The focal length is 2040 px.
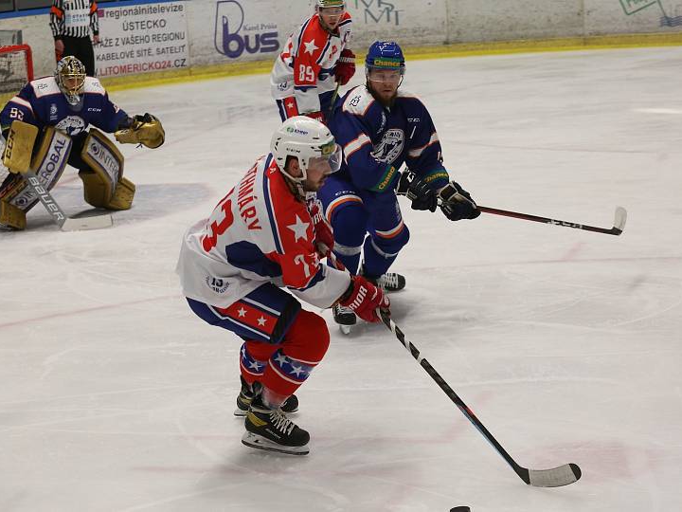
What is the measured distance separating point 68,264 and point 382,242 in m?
2.21

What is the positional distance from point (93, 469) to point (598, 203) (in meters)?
5.38

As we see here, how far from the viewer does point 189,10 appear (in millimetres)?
20800

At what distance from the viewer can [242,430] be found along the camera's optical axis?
18.5ft

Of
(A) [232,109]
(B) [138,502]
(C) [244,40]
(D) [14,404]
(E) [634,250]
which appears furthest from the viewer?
(C) [244,40]

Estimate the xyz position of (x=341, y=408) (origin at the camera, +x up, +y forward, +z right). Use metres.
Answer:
(-0.44, 5.89, 0.00)

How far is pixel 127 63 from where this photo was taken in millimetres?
20005

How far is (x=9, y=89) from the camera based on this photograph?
13615 millimetres

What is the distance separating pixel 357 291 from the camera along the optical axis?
5129 millimetres

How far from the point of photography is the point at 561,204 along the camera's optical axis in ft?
33.6

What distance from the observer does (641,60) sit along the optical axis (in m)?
20.3

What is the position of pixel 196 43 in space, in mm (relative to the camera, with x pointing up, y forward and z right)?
(2207, 21222, -1499)

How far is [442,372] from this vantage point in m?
6.35

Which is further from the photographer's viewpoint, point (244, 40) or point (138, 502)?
point (244, 40)

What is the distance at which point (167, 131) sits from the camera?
15886 mm

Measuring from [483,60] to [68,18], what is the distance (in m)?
7.16

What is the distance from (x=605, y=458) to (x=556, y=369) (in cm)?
122

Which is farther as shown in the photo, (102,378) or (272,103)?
(272,103)

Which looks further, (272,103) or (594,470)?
(272,103)

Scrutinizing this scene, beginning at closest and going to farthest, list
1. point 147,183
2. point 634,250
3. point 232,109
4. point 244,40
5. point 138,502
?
1. point 138,502
2. point 634,250
3. point 147,183
4. point 232,109
5. point 244,40

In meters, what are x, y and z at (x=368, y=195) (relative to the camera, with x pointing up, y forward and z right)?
(0.22, 7.33, 0.10)

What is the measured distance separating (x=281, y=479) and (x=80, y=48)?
1139 cm

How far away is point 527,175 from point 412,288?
12.0 feet
